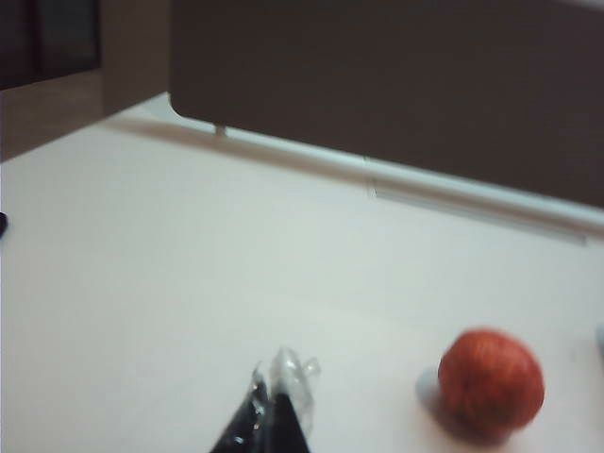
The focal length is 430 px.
1. What's the depth of pixel x=521, y=261 in this frame, in cm? Return JSON.
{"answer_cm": 62.0}
2. Which lies at a shorter distance from the camera: pixel x=240, y=212 or pixel x=96, y=64? Return JSON.
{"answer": "pixel x=240, y=212"}
3. Estimate how far pixel x=257, y=77 lies from pixel x=240, y=212 in the physical scene. [cm] Return JSON.
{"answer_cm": 32.2}
4. Out of pixel x=306, y=352 and pixel x=89, y=254, which one is the farther away? Return JSON.
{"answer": "pixel x=89, y=254"}
5. Has pixel x=257, y=77 got more than 50 centimeters of space between it and the camera? Return JSON.
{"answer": true}
6. What distance separates pixel x=39, y=51 from the camera, in cm? Return JSON.
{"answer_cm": 276.0}
